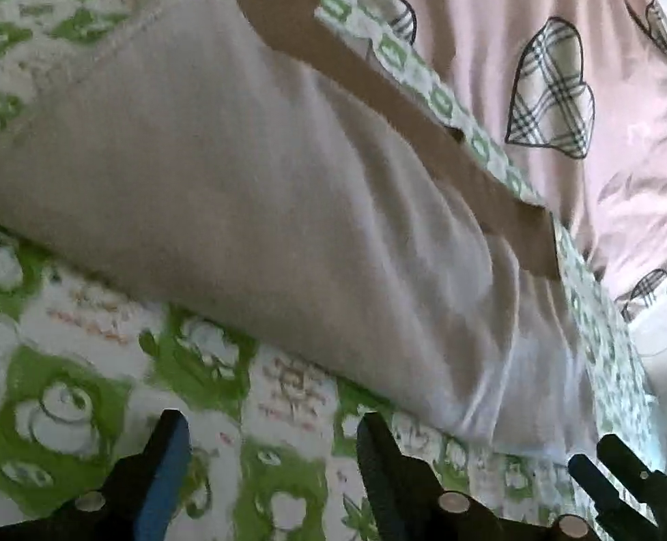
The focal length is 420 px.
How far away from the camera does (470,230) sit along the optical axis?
269 millimetres

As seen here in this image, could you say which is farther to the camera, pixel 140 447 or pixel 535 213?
pixel 535 213

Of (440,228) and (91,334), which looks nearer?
(91,334)

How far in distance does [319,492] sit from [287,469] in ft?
0.055

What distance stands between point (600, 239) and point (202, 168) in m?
0.737

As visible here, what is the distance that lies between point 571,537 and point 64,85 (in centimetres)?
20.2

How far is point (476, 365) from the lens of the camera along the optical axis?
0.229 meters

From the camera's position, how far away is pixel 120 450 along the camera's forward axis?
9.7 cm

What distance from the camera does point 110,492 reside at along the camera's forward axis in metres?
0.067

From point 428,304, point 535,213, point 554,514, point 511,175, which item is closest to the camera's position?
point 428,304

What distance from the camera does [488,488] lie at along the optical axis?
227mm

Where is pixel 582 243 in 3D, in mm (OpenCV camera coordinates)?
(441, -58, 654)

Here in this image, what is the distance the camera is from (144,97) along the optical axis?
139mm

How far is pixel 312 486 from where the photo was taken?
137mm

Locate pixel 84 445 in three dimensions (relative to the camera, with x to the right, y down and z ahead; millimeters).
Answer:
(-65, 46, 91)

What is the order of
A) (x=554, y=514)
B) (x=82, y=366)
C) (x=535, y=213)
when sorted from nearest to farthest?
(x=82, y=366) → (x=554, y=514) → (x=535, y=213)

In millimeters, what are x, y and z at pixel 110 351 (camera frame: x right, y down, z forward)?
(-65, 23, 111)

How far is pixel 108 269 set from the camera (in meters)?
0.122

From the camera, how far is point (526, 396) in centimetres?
27.3

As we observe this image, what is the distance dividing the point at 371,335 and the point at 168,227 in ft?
0.316

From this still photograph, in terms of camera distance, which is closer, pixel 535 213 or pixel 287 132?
pixel 287 132

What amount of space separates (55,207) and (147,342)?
0.175ft

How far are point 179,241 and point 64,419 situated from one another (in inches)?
2.75
